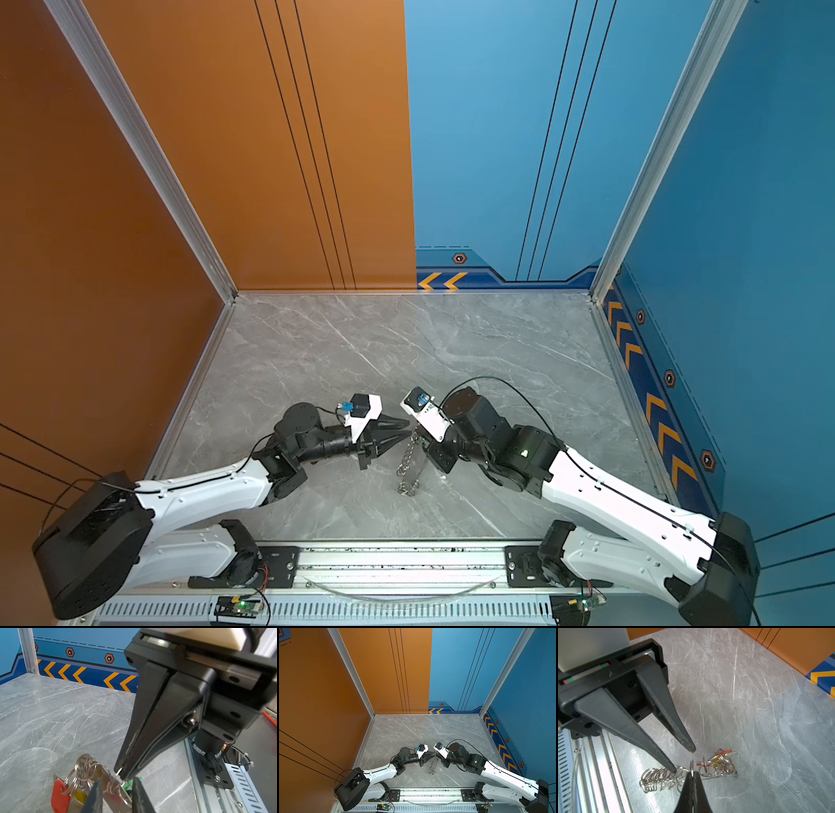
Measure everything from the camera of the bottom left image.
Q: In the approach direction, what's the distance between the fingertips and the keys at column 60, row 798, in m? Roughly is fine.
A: 0.03 metres
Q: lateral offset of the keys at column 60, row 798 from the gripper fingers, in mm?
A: left: 58 millimetres
